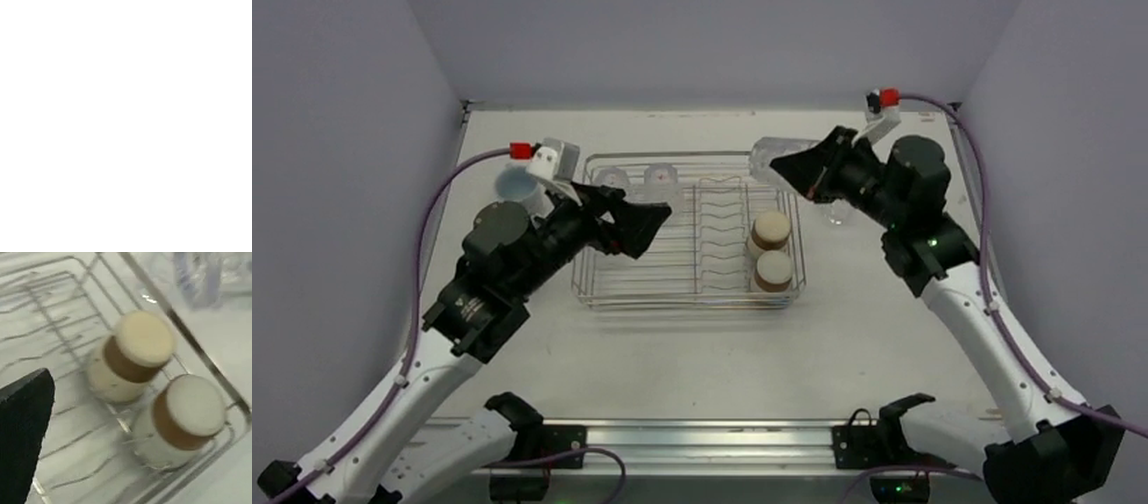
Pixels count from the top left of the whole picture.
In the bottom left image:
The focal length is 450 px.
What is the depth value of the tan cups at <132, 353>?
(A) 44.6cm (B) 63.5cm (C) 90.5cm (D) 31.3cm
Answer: A
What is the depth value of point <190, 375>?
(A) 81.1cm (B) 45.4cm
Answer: B
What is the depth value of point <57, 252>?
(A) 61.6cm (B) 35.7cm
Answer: A
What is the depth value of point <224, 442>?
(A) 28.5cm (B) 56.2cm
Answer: B
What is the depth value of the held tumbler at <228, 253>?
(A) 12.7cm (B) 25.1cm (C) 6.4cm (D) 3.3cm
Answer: B
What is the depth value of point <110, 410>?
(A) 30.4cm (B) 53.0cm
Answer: B
